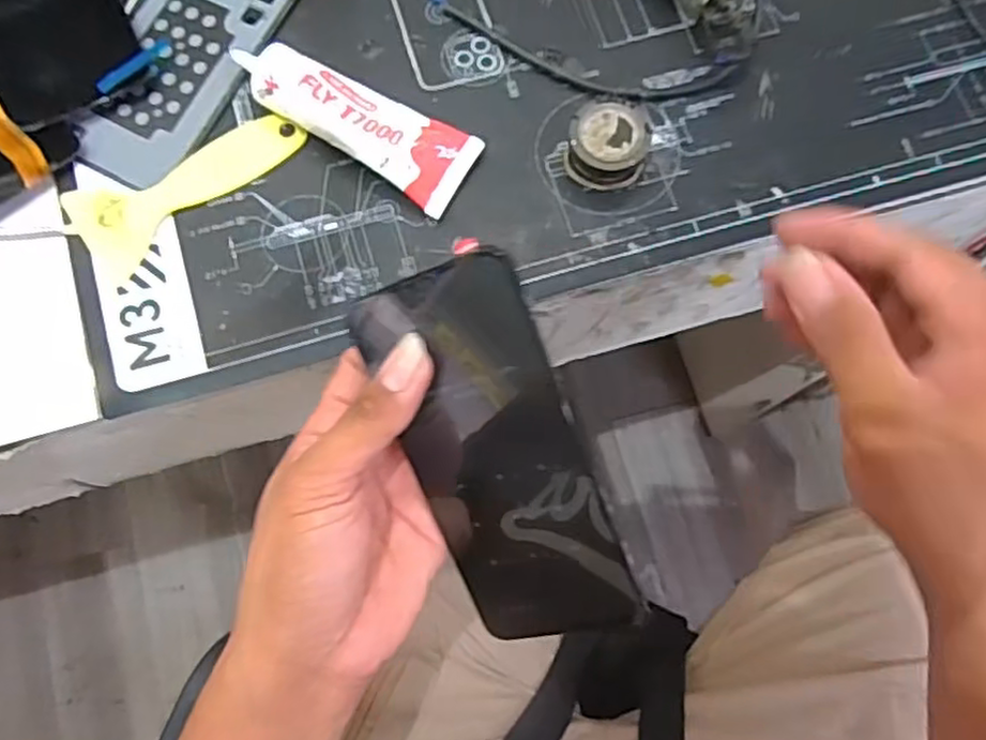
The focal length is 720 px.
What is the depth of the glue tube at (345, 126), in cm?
36.0
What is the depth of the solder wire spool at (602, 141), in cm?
35.7
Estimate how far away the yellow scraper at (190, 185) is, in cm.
36.4
